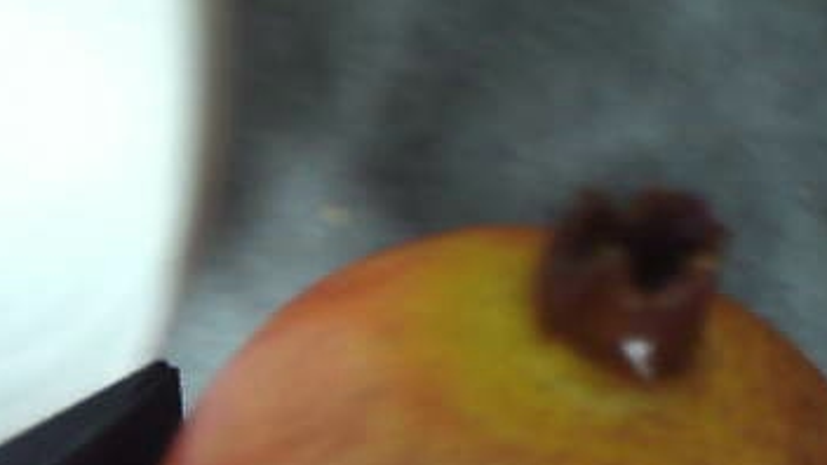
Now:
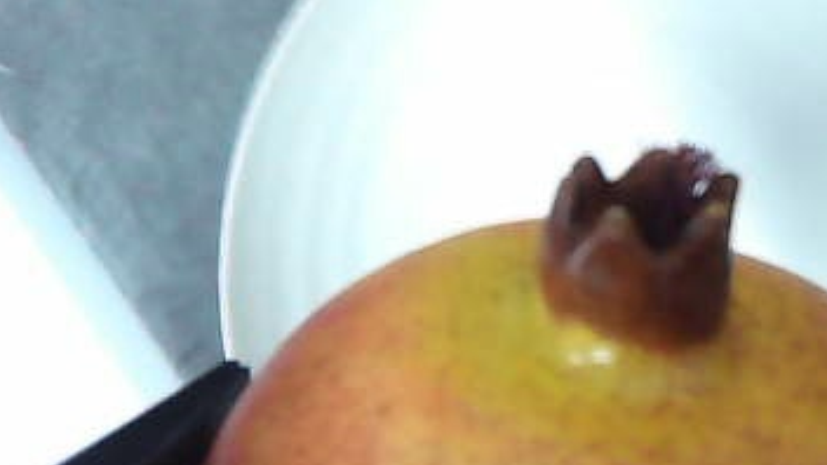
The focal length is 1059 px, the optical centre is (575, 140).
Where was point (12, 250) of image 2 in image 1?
out of view
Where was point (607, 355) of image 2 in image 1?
moved
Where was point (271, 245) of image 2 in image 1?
out of view
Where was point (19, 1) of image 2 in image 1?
out of view
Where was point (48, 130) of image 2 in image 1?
out of view
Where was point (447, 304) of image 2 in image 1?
moved
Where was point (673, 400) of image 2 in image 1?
moved
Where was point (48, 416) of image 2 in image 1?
out of view
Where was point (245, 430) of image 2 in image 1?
on the gripper
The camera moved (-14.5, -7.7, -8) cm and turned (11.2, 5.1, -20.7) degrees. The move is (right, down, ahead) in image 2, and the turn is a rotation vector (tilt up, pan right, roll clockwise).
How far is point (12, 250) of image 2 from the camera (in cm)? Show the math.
Same point in image 1: out of view, so can't triangulate
Depth by eye ≈ 30.1 cm
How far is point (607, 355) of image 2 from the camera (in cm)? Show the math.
Same point in image 1: it moved, so can't triangulate
Depth by eye ≈ 7.9 cm
